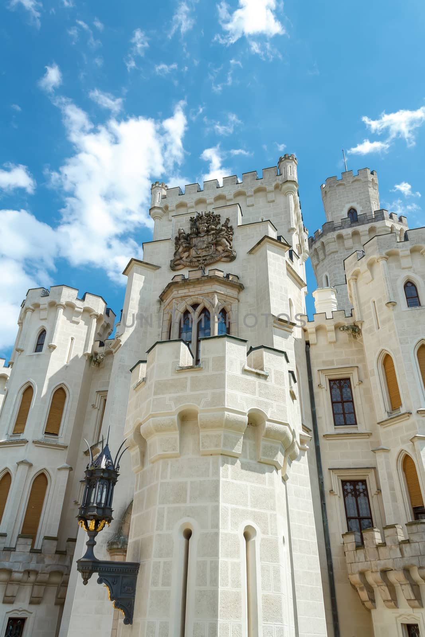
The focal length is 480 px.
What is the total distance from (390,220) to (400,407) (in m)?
19.2

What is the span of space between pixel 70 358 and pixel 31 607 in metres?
9.40

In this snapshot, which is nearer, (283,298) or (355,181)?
(283,298)

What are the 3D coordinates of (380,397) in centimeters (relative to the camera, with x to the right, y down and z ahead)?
(580, 272, 1675)

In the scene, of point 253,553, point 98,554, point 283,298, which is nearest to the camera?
point 253,553

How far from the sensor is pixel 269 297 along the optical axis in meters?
16.6

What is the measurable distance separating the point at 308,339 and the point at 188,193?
9.66 metres

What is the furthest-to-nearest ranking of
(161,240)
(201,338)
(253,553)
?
1. (161,240)
2. (201,338)
3. (253,553)

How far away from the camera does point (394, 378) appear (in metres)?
16.6

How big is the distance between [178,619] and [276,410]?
11.3 feet

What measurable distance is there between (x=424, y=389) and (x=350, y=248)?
59.5ft

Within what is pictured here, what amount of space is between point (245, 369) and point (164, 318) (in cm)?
977

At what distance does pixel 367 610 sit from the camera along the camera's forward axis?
14430mm

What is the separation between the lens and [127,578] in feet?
24.2

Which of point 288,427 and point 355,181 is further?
point 355,181

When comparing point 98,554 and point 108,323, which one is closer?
point 98,554

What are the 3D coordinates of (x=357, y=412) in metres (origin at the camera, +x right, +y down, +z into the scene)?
(5.29, 3.44, 17.66)

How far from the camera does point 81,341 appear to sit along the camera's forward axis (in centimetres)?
2186

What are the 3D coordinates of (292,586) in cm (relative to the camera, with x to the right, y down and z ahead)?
(193, 645, 1164)

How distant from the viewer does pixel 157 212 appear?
915 inches

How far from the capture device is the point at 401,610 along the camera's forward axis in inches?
514

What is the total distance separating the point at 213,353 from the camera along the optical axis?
844 cm

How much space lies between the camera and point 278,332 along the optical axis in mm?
15836
